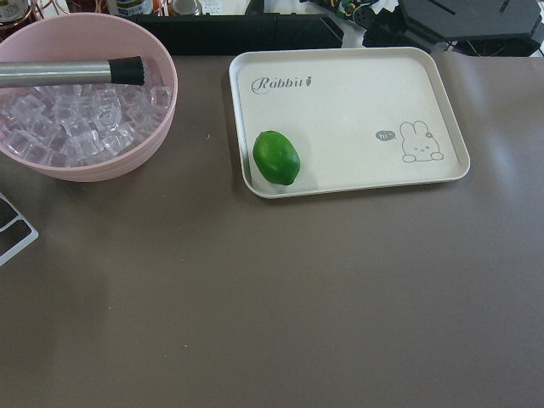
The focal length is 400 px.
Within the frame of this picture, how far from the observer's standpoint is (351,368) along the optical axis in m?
0.424

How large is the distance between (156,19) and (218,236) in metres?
0.302

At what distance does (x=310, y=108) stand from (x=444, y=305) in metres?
0.302

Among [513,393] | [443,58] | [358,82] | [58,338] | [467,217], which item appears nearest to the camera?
[58,338]

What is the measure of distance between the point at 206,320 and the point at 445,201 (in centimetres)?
33.5

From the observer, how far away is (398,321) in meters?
0.449

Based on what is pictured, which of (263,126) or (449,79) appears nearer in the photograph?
(263,126)

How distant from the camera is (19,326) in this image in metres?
0.399

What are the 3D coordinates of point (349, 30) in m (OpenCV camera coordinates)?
(0.135, -0.307, 0.688)

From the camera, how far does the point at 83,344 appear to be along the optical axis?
40.1 cm

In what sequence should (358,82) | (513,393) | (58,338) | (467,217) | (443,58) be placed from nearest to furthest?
(58,338) < (513,393) < (467,217) < (358,82) < (443,58)

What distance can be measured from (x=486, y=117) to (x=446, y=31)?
0.149m

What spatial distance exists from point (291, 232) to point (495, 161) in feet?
1.016

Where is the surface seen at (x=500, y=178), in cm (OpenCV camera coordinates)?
(31.0, -3.7, 53.8)

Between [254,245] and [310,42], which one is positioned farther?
[310,42]

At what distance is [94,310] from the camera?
414mm

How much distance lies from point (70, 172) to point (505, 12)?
68.8 cm

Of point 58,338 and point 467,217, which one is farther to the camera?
point 467,217

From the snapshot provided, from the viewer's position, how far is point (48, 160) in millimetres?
397

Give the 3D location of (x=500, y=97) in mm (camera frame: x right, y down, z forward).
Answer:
(342, -164, 592)

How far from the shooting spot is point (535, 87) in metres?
0.609

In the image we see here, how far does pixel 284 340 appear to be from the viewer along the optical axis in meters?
0.426

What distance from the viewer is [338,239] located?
477 mm
